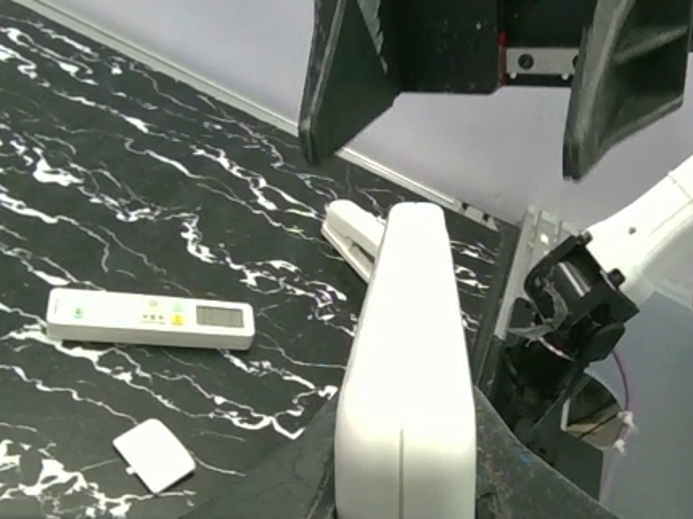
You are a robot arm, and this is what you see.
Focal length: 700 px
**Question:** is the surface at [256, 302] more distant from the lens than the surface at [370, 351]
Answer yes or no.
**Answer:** Yes.

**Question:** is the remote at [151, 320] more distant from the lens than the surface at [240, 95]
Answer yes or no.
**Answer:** No.

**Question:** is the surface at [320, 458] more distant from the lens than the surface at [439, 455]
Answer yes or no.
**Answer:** Yes.

